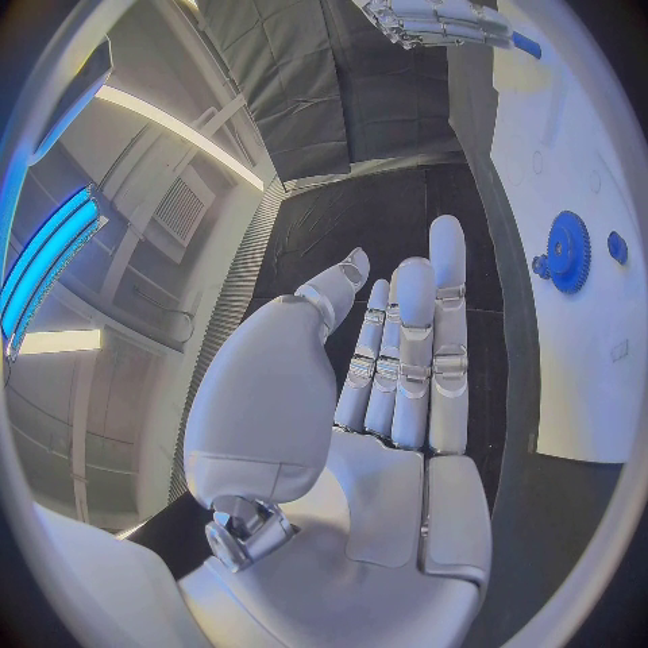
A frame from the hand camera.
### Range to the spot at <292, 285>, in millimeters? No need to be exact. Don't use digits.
Nine hundred sixty-four millimetres.

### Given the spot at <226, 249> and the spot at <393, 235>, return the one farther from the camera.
The spot at <226, 249>.

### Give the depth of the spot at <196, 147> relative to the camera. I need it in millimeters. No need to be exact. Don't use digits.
One thousand fifty-eight millimetres.

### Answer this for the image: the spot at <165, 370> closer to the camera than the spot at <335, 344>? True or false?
False.

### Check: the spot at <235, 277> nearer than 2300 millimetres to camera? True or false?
True.

